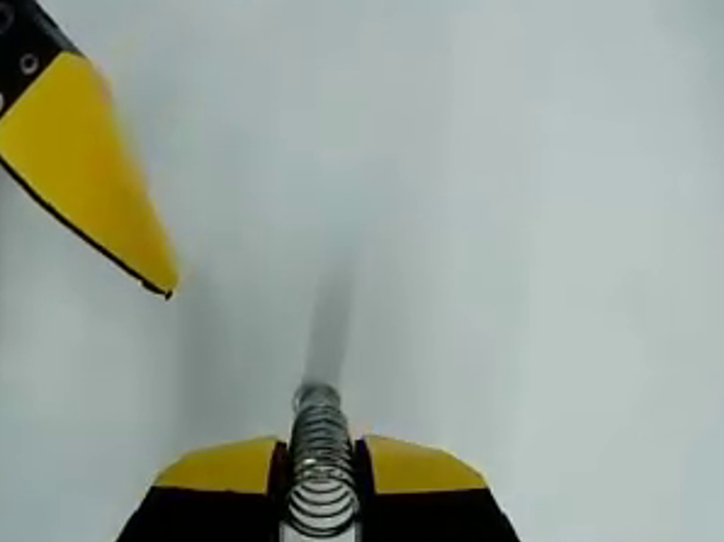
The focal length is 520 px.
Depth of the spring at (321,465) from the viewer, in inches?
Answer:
~4.8 in
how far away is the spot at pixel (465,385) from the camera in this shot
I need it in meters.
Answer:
~0.186 m
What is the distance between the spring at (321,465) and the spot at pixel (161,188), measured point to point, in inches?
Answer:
~4.6 in
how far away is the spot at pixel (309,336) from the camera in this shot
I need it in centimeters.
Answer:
~18.1 cm
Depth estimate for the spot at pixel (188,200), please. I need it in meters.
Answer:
~0.180 m
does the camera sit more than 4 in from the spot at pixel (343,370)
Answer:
yes
